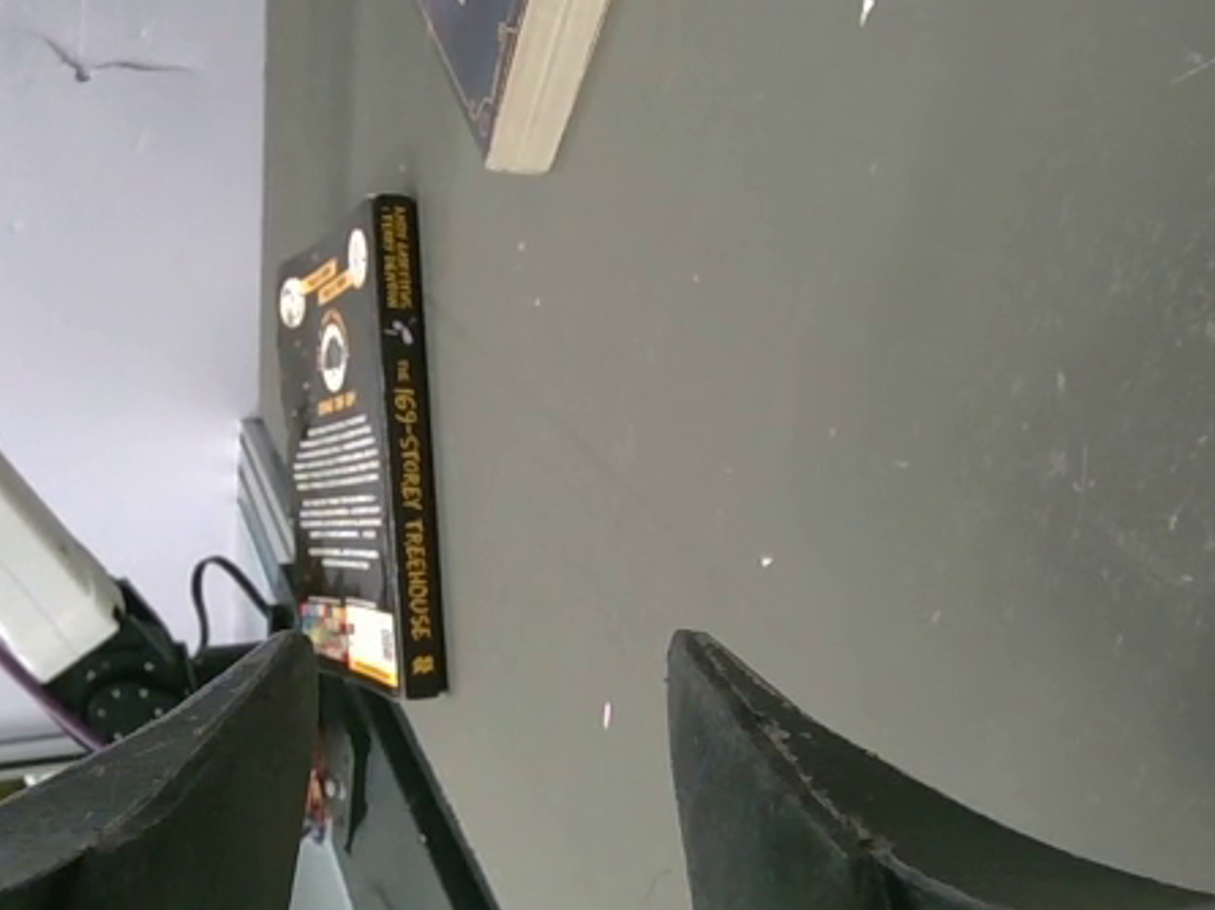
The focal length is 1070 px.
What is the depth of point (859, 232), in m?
0.189
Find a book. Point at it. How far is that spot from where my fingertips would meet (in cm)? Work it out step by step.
Where the fingertips would meet: at (490, 653), depth: about 14.9 cm
Book: at (350, 320), depth: about 44.7 cm
Ahead = object depth - fingertip depth = 44.7 - 14.9 = 29.8 cm
Right of the fingertips: about -6.6 cm
Down from the fingertips: about -9.9 cm
Straight-line distance = sqrt(ahead^2 + right^2 + down^2) = sqrt(29.8^2 + (-6.6)^2 + (-9.9)^2) = 32.1 cm
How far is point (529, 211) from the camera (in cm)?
32.2
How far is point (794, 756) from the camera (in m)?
0.098
